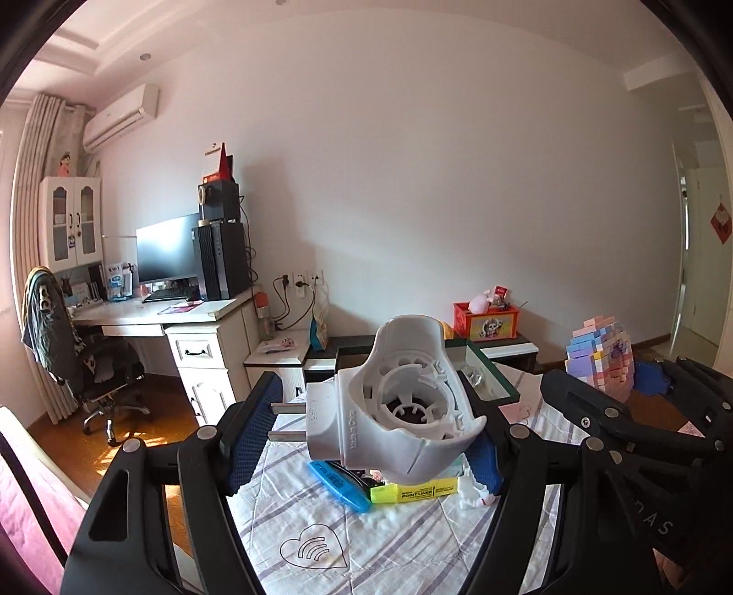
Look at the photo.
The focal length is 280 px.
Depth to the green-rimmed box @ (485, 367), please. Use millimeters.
462 mm
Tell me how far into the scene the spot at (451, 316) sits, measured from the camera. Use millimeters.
1538 mm
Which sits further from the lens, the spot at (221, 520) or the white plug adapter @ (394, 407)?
The white plug adapter @ (394, 407)
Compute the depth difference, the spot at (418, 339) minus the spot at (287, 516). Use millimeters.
-136 mm
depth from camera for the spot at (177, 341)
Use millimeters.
1034 mm
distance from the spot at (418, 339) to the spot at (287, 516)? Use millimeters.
279 mm
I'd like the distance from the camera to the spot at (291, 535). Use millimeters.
208 mm
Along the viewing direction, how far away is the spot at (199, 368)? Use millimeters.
1069 mm
